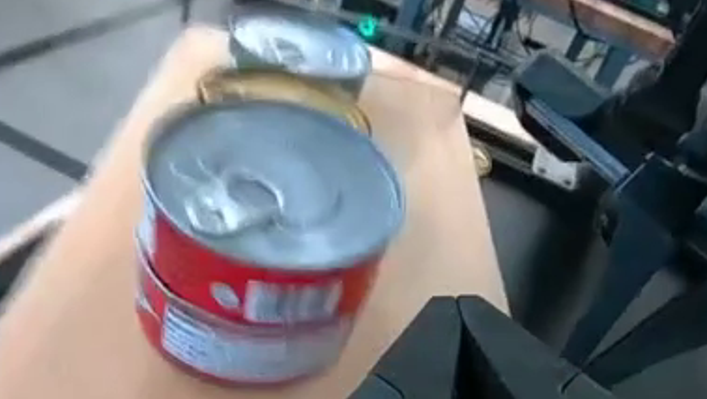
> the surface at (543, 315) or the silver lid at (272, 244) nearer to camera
the silver lid at (272, 244)
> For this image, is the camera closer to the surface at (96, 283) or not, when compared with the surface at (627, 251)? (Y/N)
N
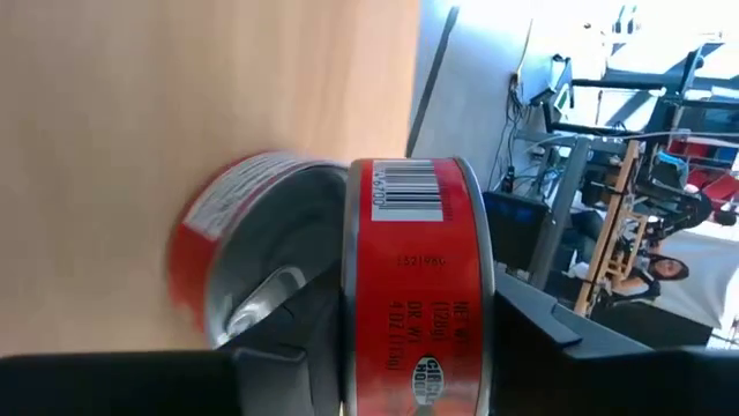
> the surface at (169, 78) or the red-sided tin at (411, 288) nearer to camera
the red-sided tin at (411, 288)
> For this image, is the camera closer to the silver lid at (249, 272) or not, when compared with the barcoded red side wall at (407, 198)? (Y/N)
N
